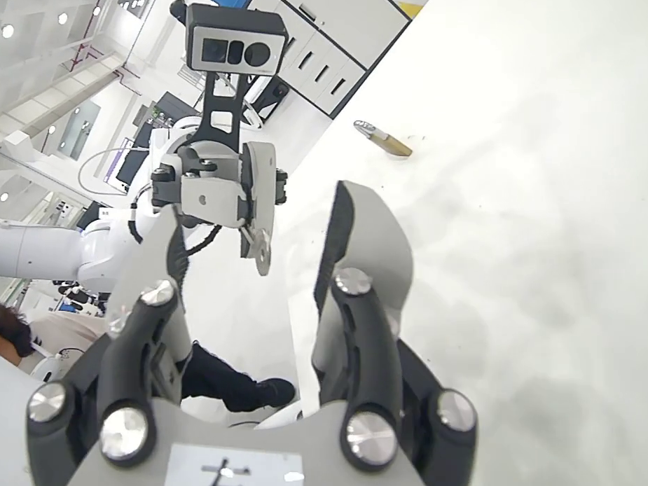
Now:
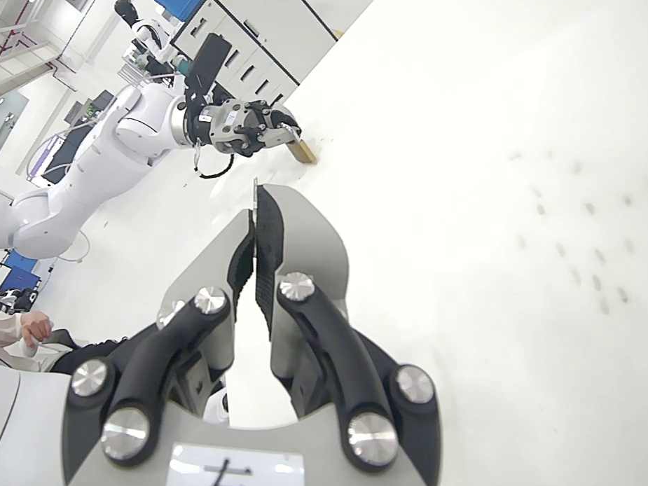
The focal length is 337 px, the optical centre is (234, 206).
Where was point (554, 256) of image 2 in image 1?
out of view
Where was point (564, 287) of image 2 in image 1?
out of view
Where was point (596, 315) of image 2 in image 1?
out of view
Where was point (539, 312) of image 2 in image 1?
out of view
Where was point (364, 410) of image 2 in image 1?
on the gripper
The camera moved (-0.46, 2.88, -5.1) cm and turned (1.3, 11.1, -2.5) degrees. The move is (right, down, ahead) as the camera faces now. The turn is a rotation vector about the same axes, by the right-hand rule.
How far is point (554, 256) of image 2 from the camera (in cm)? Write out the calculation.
In image 1: out of view, so can't triangulate
Estimated depth ≈ 18.8 cm
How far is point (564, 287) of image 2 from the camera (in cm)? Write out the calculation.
In image 1: out of view, so can't triangulate
Estimated depth ≈ 17.5 cm
